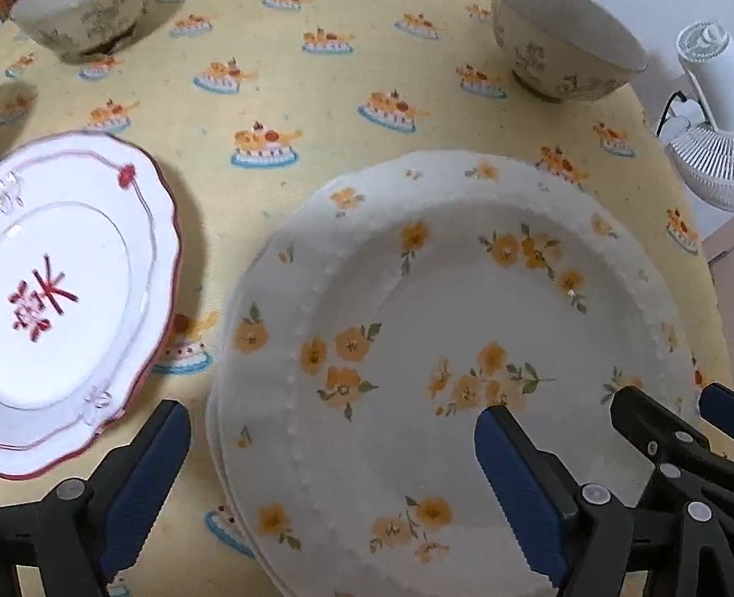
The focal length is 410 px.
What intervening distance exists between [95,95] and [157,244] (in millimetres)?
177

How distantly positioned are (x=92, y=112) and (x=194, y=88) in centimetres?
7.6

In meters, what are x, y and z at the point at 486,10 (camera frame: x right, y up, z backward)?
(0.120, 0.272, -0.310)

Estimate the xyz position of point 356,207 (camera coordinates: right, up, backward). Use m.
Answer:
(-0.004, 0.035, -0.156)

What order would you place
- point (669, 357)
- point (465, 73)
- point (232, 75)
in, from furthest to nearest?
point (465, 73) > point (232, 75) > point (669, 357)

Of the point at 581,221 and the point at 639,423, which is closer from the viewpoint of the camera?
the point at 639,423

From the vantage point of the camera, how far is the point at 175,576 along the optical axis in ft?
0.427

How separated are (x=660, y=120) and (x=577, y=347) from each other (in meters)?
0.533

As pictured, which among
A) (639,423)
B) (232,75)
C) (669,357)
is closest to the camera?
(639,423)

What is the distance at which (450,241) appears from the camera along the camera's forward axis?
0.569 ft

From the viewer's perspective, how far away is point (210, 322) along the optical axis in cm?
17.5

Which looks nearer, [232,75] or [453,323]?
[453,323]

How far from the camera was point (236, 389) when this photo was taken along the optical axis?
12.7 cm

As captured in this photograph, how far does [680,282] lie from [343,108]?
25.1cm

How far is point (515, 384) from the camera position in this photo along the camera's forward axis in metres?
0.167

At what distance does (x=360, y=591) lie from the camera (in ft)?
0.353

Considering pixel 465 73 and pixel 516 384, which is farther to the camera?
pixel 465 73

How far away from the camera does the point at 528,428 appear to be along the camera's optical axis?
0.529ft

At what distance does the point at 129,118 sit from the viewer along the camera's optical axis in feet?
0.701

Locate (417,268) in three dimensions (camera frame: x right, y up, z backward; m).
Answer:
(0.021, 0.013, -0.172)

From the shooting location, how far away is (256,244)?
19.1 centimetres

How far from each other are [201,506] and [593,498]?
0.144 metres

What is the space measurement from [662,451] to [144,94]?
33.4cm
